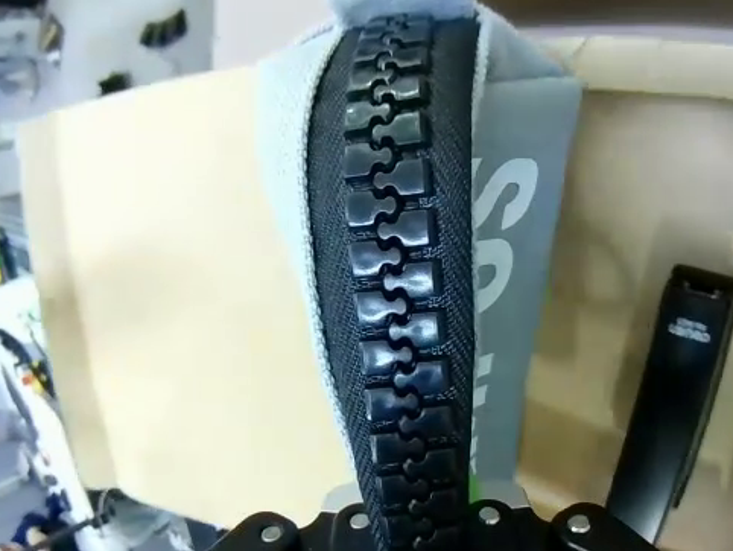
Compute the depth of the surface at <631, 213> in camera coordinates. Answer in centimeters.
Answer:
around 22.2cm
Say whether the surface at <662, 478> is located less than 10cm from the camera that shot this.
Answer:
no
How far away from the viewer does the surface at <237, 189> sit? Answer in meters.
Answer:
around 0.236m
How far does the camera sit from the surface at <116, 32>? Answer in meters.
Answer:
around 2.098m
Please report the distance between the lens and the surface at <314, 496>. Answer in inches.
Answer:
around 10.2in
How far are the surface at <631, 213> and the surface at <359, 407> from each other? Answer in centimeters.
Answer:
around 18.7cm
